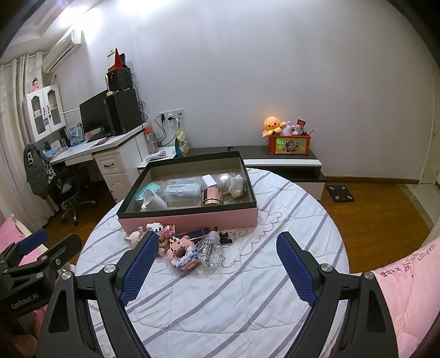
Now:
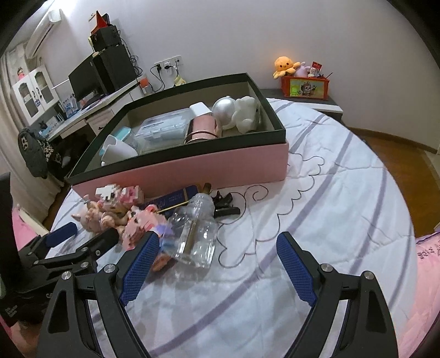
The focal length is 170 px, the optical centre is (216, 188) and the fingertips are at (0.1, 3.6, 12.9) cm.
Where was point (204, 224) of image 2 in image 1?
[214, 247]
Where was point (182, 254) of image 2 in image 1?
[204, 260]
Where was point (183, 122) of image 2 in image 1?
[197, 187]
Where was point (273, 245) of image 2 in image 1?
[249, 257]
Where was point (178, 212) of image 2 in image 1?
[203, 240]
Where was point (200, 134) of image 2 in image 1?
[211, 200]
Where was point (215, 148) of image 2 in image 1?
[220, 209]
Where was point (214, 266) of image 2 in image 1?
[219, 267]
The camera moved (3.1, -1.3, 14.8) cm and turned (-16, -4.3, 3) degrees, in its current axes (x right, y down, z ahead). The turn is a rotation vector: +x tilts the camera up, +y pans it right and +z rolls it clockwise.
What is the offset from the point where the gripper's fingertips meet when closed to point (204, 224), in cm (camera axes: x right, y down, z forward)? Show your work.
Same point in image 1: (214, 247)
Lens distortion: small
Corrected for the turn = (214, 247) rotated by (16, 4.3, -3) degrees = (228, 197)
Shift in y = 197 - 224 = -27 px
Pixels from centre = 197 - 188 = 9 px
Depth = (focal length × move down - pixels from centre × move ahead) / shift = (170 × (-1.3) - 9 × 14.8) / (-27) = (-221 - 133.2) / (-27) = -354.2 / (-27) = 13.1 cm
Right of the camera = (x - centre x) × depth / focal length = (204 - 216) × 13.1 / 170 = -0.9 cm
Down from the camera = (y - centre y) × depth / focal length = (224 - 188) × 13.1 / 170 = 2.8 cm
From the fingertips = (right, down, depth) - fingertips = (-0.9, 2.8, 13.1) - (0.1, 3.6, 12.9) = (-1.0, -0.8, 0.2) cm
Between the fingers? yes
